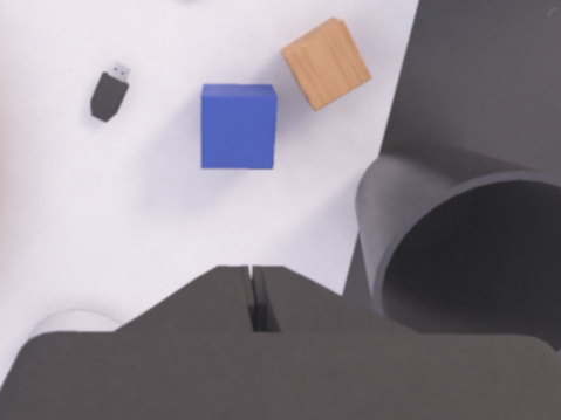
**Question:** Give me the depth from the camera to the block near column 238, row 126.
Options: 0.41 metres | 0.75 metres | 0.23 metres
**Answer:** 0.23 metres

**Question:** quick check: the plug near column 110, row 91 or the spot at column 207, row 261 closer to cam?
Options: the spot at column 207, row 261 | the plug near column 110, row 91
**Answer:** the plug near column 110, row 91

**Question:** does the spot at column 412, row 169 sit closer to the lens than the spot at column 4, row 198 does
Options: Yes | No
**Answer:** Yes

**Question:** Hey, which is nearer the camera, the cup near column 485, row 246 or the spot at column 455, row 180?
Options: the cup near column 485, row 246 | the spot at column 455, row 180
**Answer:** the spot at column 455, row 180

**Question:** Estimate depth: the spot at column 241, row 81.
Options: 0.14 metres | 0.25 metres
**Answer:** 0.25 metres

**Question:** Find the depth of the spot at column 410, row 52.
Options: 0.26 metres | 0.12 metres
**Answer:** 0.26 metres

